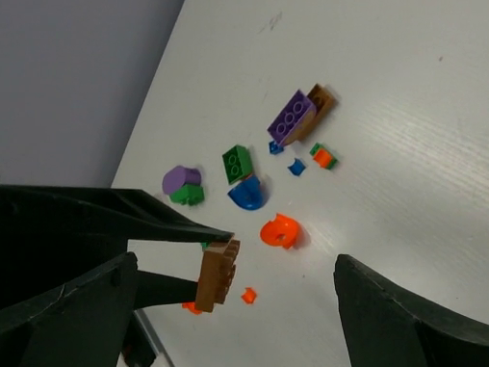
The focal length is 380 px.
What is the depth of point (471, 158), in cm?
33.7
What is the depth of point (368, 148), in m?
0.41
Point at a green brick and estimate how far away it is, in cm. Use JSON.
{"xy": [237, 160], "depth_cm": 51.9}
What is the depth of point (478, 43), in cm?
33.9
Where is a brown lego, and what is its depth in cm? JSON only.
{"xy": [218, 268], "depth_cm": 19.0}
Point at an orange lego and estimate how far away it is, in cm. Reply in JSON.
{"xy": [280, 232], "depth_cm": 46.9}
